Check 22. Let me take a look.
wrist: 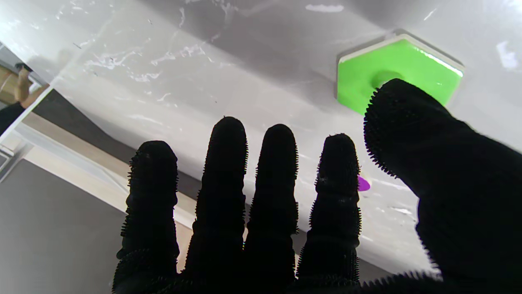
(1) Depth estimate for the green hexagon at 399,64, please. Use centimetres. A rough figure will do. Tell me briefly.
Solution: Roughly 9cm from the viewpoint.
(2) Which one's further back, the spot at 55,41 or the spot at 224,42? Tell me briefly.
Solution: It's the spot at 55,41.
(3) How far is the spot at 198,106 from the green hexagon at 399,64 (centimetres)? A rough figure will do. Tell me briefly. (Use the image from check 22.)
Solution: Straight line: 16cm.
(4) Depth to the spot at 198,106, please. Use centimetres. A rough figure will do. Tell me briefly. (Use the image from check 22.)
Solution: 21cm, roughly.
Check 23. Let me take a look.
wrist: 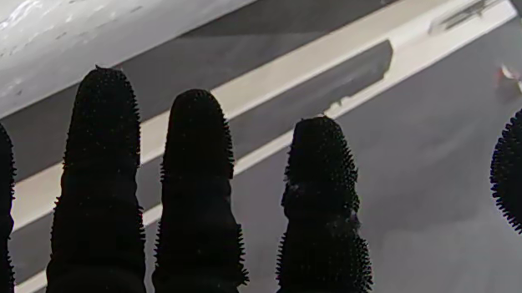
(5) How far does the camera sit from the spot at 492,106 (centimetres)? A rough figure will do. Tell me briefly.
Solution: 73cm.
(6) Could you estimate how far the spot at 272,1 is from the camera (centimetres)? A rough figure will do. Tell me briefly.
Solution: Somewhere near 57cm.
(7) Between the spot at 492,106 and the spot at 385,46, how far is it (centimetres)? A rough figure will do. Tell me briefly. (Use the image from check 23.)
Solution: About 20cm.
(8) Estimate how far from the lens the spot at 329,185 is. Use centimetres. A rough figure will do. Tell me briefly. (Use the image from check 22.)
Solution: Its depth is about 9cm.
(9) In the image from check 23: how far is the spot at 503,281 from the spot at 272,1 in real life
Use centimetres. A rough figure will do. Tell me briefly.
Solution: Approximately 51cm.
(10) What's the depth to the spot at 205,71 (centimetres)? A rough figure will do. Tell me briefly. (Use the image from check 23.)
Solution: I'd say 53cm.
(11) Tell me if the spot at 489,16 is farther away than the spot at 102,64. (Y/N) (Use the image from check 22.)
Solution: N.
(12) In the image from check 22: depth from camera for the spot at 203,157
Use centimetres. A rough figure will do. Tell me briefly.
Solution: Roughly 36cm from the viewpoint.
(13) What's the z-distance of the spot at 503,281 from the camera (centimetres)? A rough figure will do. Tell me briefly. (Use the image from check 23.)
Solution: Roughly 72cm.
